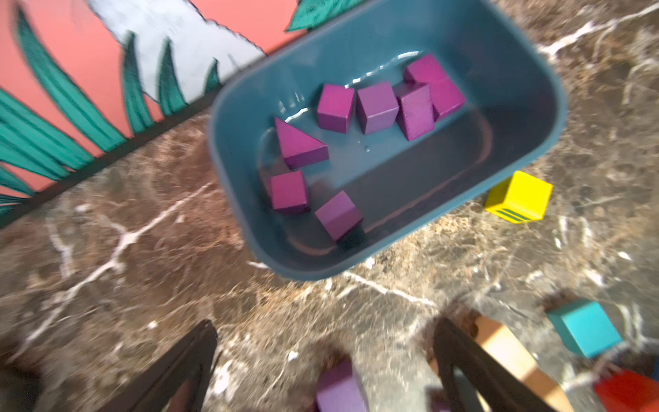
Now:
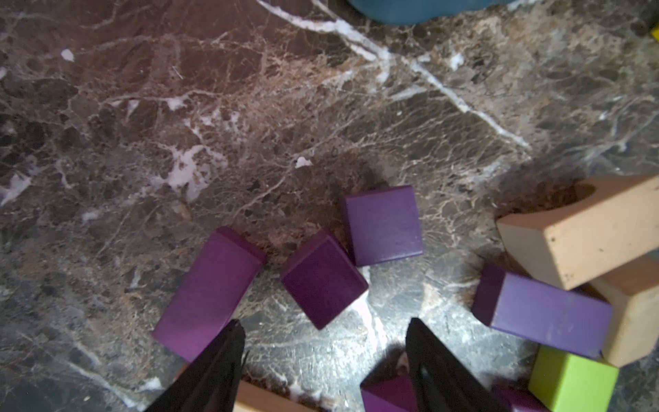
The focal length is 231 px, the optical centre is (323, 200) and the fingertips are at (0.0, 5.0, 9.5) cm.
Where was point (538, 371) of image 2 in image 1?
out of view
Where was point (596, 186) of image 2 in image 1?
[478, 328]
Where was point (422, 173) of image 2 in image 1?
[369, 342]
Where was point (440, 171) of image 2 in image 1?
[380, 337]
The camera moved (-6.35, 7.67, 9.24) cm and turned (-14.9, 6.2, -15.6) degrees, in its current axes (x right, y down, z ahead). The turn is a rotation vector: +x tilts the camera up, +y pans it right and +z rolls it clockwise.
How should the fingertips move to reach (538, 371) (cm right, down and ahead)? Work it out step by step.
In image 1: out of view, so can't triangulate
Depth by eye ≈ 12.9 cm
Right of the camera ≈ 12.1 cm
Down from the camera ≈ 9.0 cm
From the fingertips = (right, down, depth) - fingertips = (12.1, 9.0, 12.9) - (0.0, 5.0, 9.5) = (12.1, 4.0, 3.4) cm
Between the fingers? no
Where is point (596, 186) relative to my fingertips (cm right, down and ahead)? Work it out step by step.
In image 1: (478, 328)
Lens distortion: small
Without the rotation = (478, 328) rotated by (14.9, -6.2, 15.6) degrees = (404, 281)
Shift in x = 404 - 596 = -192 px
Pixels from centre = 404 - 323 = 81 px
Depth = (focal length × move right - pixels from centre × move ahead) / shift = (231 × (-6.35) - 81 × 9.24) / (-192) = (-1466.85 - 748.44) / (-192) = -2215.29 / (-192) = 11.5 cm
Right of the camera = (x - centre x) × depth / focal length = (596 - 323) × 11.5 / 231 = 13.6 cm
Down from the camera = (y - centre y) × depth / focal length = (186 - 200) × 11.5 / 231 = -0.7 cm
From the fingertips = (right, down, depth) - fingertips = (13.6, -0.7, 11.5) - (0.0, 5.0, 9.5) = (13.6, -5.7, 2.0) cm
Between the fingers? no
